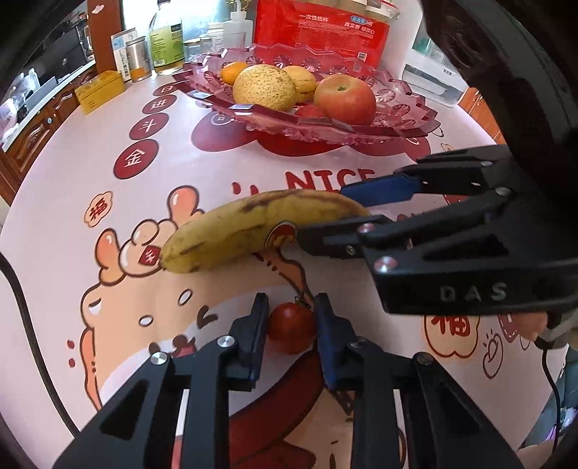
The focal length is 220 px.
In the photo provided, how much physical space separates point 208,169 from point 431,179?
17.0 cm

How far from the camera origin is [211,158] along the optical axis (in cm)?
18.0

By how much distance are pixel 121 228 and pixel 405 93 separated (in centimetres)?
32.7

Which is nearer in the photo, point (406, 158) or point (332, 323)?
point (332, 323)

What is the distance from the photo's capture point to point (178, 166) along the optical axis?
6.79 inches

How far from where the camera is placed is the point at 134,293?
117mm

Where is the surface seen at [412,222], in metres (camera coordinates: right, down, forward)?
(0.045, -0.008, 0.071)

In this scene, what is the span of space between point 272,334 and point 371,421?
0.224 feet

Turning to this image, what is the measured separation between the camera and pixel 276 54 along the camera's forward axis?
232 mm

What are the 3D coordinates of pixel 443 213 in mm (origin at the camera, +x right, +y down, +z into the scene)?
(55, -11, 64)

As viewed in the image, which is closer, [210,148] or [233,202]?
[233,202]

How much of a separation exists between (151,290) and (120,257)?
40 mm

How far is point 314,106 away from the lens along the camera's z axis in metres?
0.181

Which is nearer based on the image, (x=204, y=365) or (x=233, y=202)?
(x=204, y=365)

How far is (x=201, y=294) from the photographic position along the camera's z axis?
12.4 centimetres

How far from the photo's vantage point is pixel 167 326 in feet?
0.367

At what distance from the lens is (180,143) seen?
0.620 ft

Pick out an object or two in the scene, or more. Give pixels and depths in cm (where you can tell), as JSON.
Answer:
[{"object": "small tomato", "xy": [290, 327], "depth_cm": 9.8}, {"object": "cartoon-printed tablecloth", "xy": [72, 173]}, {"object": "pink fruit tray", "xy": [415, 108], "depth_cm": 17.8}]
